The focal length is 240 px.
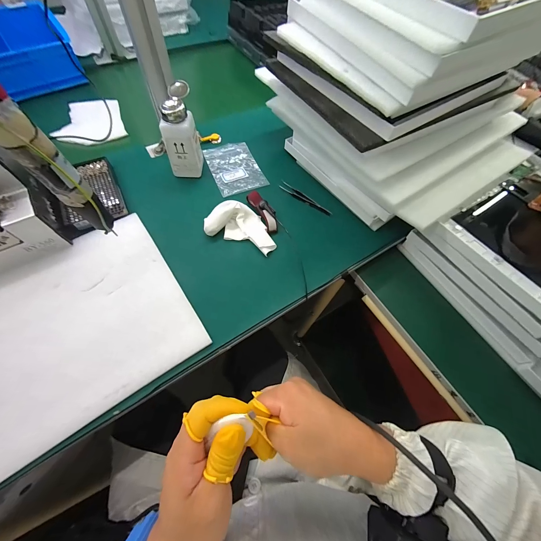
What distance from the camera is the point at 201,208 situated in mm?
447

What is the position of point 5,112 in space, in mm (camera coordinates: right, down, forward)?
(-206, -122, 188)

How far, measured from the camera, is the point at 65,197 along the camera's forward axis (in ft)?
0.865

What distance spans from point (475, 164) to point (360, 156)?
0.240 m

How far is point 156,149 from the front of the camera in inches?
19.69

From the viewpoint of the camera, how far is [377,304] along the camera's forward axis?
1.406 feet

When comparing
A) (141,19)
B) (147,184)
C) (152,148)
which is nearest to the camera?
(141,19)

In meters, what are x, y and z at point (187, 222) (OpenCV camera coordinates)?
(-0.145, -0.084, 0.424)

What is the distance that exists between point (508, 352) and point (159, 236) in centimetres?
58.3

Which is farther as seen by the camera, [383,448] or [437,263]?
[437,263]

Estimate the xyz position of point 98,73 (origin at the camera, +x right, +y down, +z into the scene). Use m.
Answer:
(-0.464, -0.530, 0.654)

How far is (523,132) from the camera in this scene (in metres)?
0.534

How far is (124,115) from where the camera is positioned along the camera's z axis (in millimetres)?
729

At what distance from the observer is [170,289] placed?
364 mm

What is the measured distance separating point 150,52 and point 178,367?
1.506 ft

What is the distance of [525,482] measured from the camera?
0.666 feet

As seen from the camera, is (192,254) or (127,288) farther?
(192,254)

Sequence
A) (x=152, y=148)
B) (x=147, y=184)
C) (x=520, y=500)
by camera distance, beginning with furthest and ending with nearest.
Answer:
1. (x=152, y=148)
2. (x=147, y=184)
3. (x=520, y=500)

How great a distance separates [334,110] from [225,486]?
446 millimetres

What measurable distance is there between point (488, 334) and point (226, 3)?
1087mm

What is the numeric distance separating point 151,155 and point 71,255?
25.1 centimetres

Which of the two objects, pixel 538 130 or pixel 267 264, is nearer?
pixel 267 264

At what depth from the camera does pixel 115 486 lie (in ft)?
1.390
